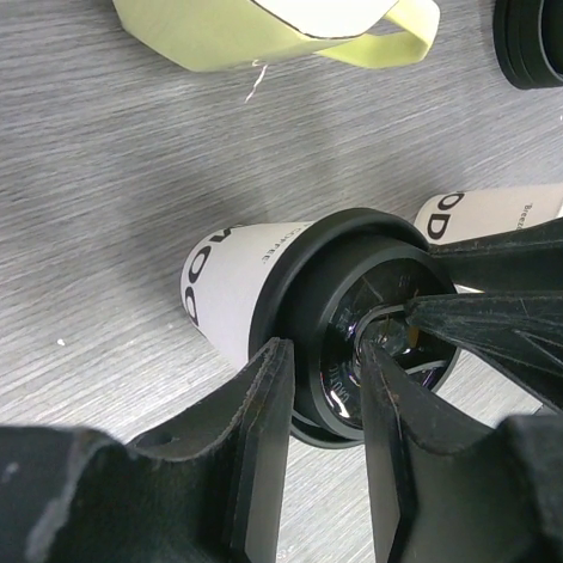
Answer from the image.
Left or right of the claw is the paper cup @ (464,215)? Right
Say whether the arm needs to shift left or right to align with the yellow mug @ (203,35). Left
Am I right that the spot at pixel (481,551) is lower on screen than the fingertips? Yes
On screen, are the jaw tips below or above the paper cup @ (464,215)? Below
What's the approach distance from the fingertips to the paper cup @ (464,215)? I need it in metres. 0.144m
